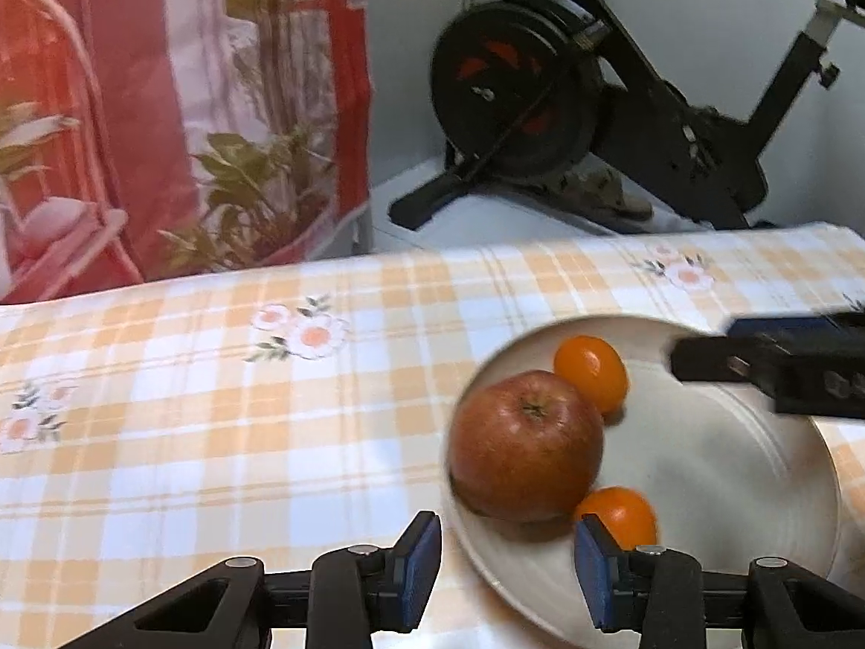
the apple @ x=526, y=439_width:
6 cm.
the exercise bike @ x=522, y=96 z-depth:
114 cm.
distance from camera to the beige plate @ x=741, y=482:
27 cm.
